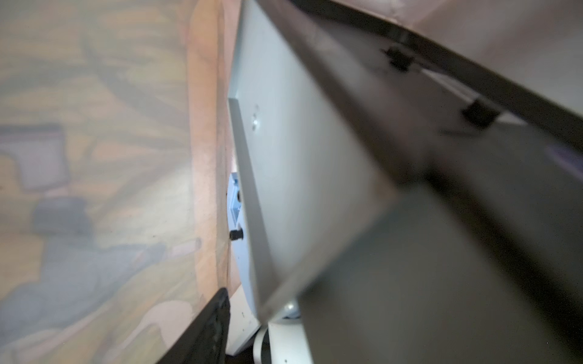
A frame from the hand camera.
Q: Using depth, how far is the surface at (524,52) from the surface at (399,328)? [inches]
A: approx. 5.0 inches
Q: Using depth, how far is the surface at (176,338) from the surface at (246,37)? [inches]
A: approx. 7.7 inches
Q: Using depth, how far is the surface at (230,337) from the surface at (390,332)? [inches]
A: approx. 7.0 inches
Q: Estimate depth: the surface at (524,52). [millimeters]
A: approx. 90 millimeters
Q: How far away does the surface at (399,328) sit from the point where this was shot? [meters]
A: approx. 0.042 meters
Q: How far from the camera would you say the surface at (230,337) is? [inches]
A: approx. 6.9 inches
